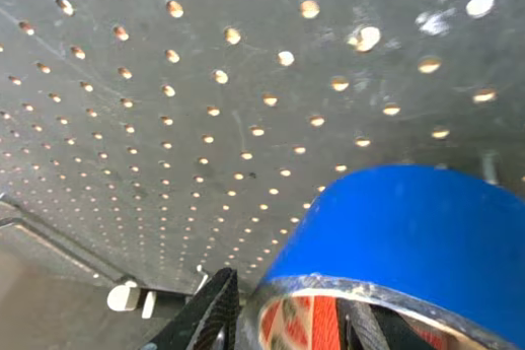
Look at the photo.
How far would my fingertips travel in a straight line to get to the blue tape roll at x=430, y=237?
Something like 43 millimetres.
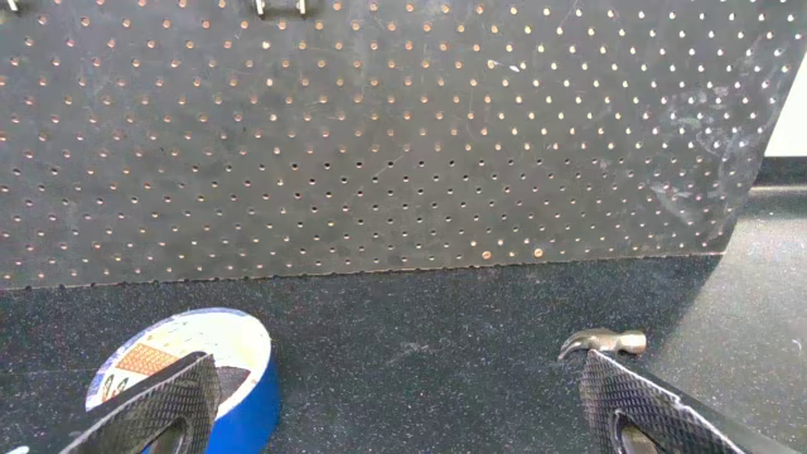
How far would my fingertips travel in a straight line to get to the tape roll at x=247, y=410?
Something like 156 millimetres.
